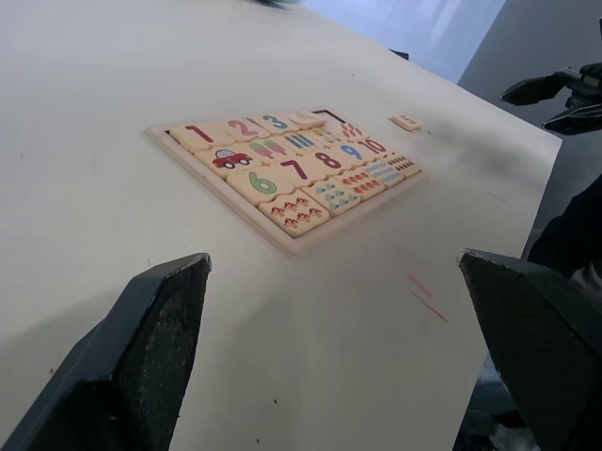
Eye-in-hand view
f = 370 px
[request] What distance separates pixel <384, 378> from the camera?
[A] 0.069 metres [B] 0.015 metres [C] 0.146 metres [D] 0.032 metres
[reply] C
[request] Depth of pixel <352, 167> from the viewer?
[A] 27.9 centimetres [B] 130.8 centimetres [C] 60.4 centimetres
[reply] A
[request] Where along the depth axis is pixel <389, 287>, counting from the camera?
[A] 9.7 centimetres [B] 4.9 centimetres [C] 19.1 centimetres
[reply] C
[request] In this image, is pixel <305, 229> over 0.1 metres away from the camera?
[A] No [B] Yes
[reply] B
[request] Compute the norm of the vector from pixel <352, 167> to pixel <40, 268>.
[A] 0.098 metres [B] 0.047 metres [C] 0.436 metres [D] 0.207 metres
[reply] D
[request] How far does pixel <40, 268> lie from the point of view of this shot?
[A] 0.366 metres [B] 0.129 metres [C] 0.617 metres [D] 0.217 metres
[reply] B
